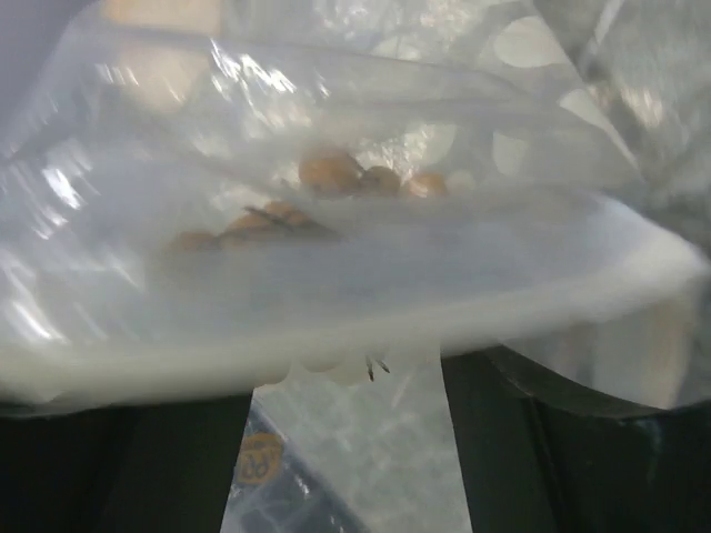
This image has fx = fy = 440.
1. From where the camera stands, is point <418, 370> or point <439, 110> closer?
Looks like point <439, 110>.
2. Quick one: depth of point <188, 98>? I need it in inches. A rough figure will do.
About 10 in.
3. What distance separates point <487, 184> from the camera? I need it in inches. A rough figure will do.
I'd say 9 in.
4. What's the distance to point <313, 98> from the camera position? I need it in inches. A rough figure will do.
Roughly 10 in from the viewpoint.
